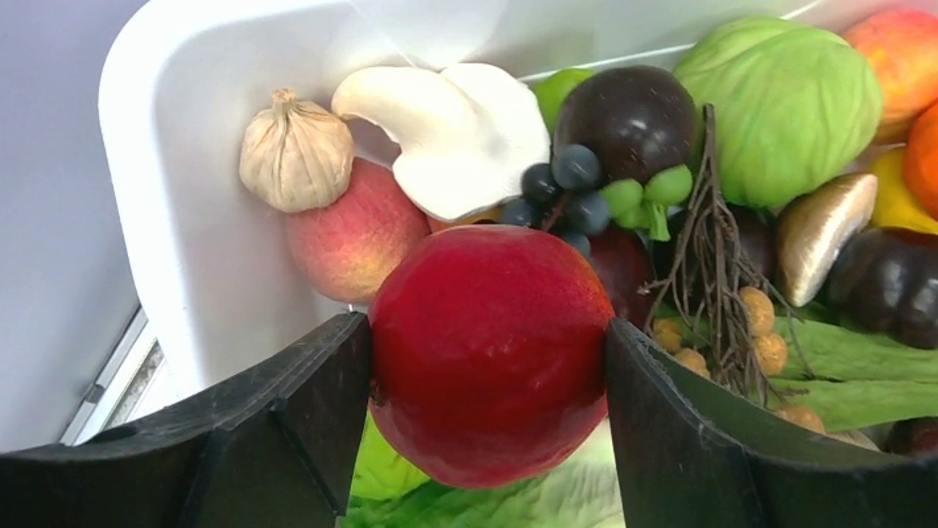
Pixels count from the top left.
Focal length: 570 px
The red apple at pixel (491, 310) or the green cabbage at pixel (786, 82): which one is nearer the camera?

the red apple

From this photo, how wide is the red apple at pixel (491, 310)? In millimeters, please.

55 millimeters

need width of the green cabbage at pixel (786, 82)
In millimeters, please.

74 millimeters

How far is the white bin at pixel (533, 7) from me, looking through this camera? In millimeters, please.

234 millimeters

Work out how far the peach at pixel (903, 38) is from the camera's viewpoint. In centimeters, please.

28.8 centimeters

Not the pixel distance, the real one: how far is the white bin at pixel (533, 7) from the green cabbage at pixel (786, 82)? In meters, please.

0.118 meters

